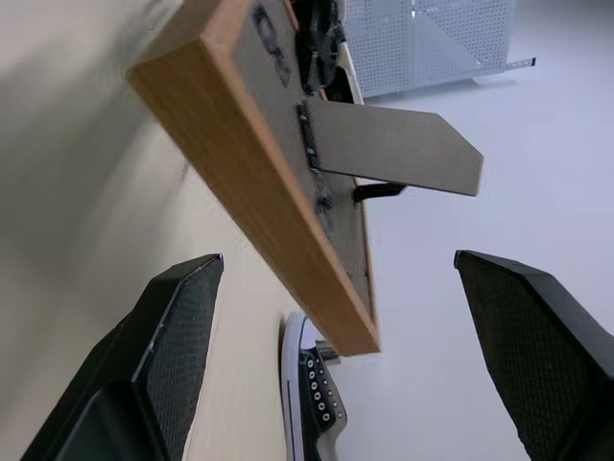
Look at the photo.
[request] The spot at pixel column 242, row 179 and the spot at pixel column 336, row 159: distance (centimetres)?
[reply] Approximately 6.3 centimetres.
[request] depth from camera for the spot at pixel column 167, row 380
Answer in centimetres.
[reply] Approximately 6.8 centimetres.
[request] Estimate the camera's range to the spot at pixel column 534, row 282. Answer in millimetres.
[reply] Approximately 74 millimetres.
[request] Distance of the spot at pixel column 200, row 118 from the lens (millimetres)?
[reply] Approximately 77 millimetres.
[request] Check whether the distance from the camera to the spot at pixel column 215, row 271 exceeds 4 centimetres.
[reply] Yes.
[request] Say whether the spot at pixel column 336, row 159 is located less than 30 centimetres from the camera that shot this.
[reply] Yes.
